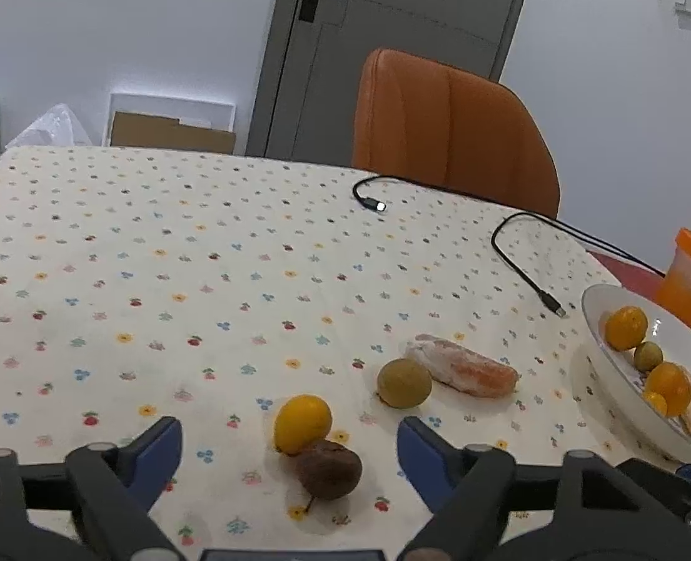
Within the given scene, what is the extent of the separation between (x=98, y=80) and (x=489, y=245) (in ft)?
5.000

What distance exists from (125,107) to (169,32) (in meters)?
0.308

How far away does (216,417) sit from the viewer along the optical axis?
0.195 metres

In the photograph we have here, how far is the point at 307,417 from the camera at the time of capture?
186 mm

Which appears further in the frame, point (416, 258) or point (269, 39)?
point (269, 39)

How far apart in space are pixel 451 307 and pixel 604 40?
1.289 meters

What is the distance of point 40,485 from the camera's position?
0.074 m

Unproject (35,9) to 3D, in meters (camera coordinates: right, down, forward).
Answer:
(-1.044, -0.998, 1.164)

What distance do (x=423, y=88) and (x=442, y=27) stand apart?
1111mm

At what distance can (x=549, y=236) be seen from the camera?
559mm

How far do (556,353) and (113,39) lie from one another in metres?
1.638

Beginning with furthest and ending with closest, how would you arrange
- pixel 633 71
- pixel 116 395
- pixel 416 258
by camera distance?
1. pixel 633 71
2. pixel 416 258
3. pixel 116 395

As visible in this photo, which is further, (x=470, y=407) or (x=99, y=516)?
(x=470, y=407)

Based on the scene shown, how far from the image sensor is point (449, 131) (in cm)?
72.4

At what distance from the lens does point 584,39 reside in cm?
119.0

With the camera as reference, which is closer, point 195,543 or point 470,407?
point 195,543

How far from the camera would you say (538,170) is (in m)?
0.780

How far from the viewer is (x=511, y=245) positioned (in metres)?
0.481

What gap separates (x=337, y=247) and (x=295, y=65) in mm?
1378

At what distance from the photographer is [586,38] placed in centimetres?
117.7

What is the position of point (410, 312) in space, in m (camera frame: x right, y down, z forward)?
(0.044, 0.021, 0.312)

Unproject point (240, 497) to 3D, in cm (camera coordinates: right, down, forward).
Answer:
(-4.0, 8.5, 16.5)

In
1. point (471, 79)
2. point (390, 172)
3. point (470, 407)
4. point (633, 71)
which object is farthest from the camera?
point (633, 71)
